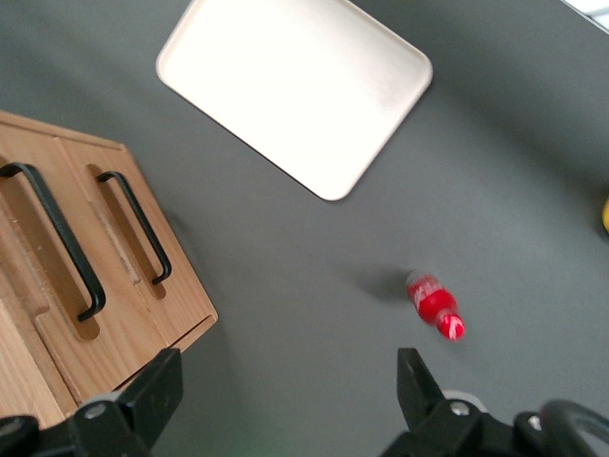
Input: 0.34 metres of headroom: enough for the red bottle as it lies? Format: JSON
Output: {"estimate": true}
